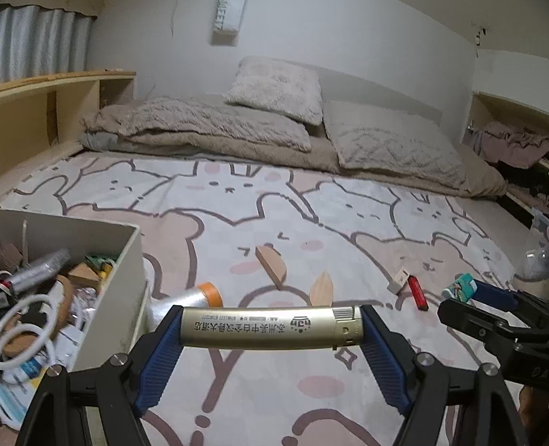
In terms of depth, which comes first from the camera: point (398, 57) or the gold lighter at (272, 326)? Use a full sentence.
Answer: Checking point (398, 57) against the gold lighter at (272, 326), the one with less depth is the gold lighter at (272, 326).
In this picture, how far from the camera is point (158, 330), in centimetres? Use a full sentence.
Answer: The estimated depth of point (158, 330) from the camera is 8.7 cm.
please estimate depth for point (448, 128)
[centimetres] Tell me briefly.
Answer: The depth of point (448, 128) is 120.9 cm.
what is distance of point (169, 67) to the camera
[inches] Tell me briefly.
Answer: Looking through the camera, point (169, 67) is about 38.6 in away.
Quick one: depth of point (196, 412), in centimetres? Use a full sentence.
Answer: From where the picture was taken, point (196, 412) is about 16.4 cm away.
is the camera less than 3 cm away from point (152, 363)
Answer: no
